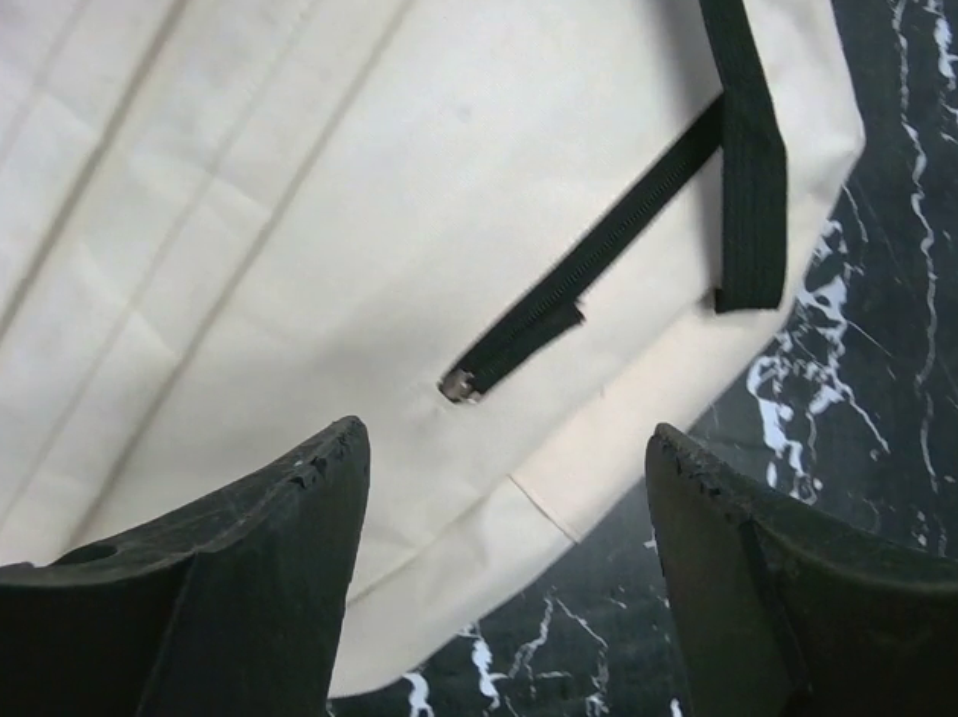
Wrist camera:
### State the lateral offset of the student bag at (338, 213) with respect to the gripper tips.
Left: 5.6 centimeters.

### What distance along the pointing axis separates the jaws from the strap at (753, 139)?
About 11.3 centimeters.

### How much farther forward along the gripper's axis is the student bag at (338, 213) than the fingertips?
About 9.5 centimeters.

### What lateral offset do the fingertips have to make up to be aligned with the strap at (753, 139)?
Right: 8.1 centimeters.

